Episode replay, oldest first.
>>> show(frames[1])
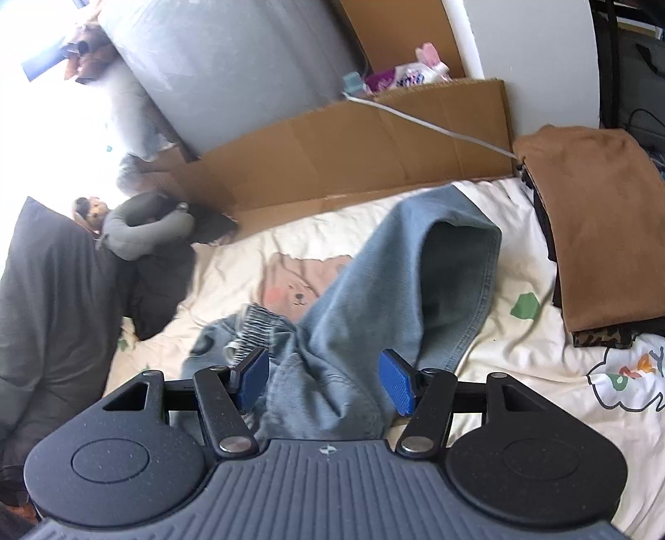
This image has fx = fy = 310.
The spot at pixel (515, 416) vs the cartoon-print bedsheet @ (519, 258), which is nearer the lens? The spot at pixel (515, 416).
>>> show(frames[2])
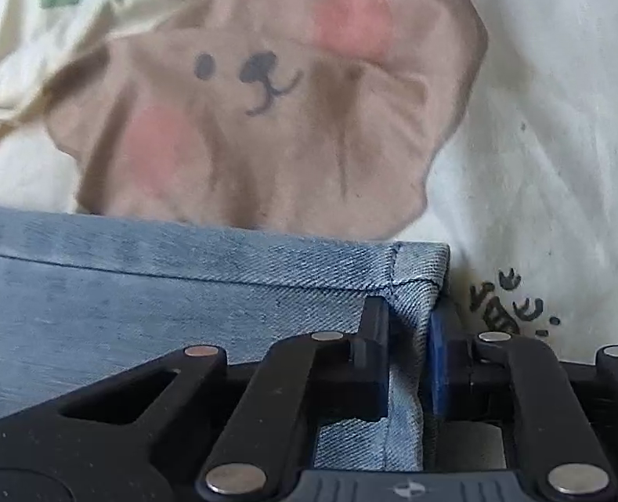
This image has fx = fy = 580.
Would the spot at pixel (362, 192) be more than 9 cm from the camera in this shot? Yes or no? Yes.
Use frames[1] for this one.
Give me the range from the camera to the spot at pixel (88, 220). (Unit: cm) 72.2 cm.
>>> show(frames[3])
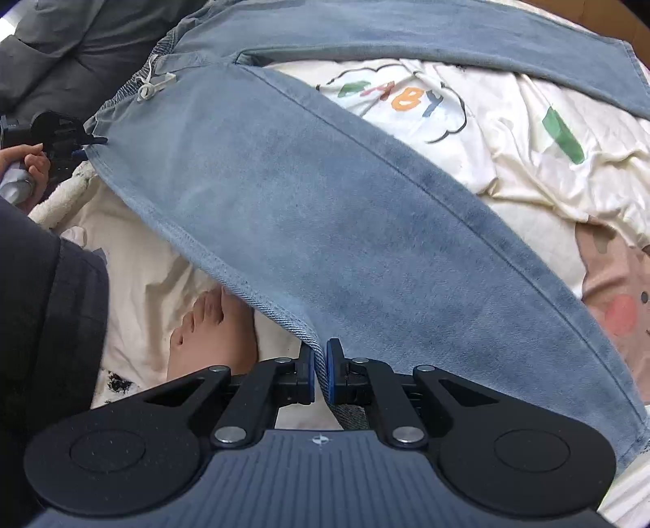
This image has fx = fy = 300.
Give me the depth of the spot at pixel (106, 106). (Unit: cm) 41.1 cm.
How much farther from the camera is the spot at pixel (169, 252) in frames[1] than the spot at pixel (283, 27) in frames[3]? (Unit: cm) 35.1 cm.
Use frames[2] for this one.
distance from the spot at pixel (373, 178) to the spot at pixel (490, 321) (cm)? 6.0 cm.
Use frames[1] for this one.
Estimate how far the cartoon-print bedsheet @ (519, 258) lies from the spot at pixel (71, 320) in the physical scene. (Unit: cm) 101.7 cm.
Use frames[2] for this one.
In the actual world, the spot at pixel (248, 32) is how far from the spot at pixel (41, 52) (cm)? 14.2 cm.
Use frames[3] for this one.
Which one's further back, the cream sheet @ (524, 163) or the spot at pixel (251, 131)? The spot at pixel (251, 131).
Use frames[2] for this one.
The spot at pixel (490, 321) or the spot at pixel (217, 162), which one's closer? The spot at pixel (490, 321).
